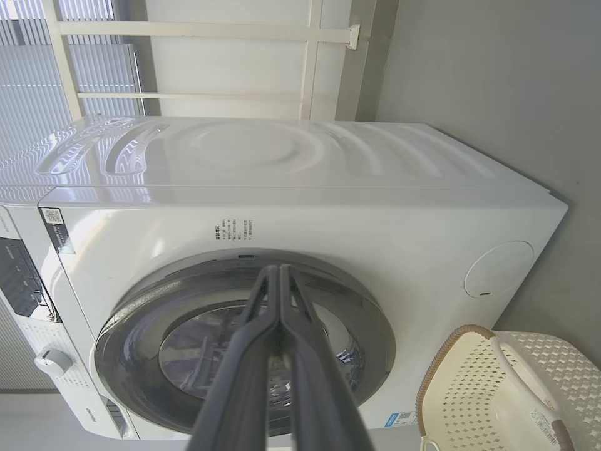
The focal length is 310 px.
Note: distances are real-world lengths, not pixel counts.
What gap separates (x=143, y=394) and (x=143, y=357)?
0.267 feet

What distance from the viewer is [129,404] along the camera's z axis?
0.45 m

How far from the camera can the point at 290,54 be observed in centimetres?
94.3

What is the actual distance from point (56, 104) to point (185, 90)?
1.352 feet

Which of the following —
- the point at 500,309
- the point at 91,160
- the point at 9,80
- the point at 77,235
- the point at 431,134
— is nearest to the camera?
the point at 77,235

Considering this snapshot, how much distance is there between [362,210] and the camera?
1.168ft

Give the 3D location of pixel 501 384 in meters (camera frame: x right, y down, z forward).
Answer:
(0.330, 0.261, 0.524)

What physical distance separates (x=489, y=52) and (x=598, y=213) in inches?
13.08

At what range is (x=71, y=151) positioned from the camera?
42.0 centimetres

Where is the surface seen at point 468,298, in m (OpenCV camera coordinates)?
(0.245, 0.107, 0.468)

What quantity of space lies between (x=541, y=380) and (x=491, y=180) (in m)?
0.25

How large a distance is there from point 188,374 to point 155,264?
244 mm

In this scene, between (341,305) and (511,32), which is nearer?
(341,305)

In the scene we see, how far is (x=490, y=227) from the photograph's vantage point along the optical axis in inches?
15.65

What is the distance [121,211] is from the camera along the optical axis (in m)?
0.31

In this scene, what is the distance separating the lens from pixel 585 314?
0.41m

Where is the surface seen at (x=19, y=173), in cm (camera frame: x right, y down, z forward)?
(-36.1, -6.8, 35.2)

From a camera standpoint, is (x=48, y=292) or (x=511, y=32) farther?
(x=511, y=32)

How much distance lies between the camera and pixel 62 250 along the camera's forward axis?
331 mm

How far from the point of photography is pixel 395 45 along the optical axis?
0.85 meters

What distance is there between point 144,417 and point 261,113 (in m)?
0.89

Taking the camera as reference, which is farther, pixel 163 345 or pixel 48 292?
pixel 163 345

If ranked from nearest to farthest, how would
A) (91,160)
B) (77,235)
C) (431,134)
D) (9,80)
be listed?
(77,235) → (91,160) → (431,134) → (9,80)
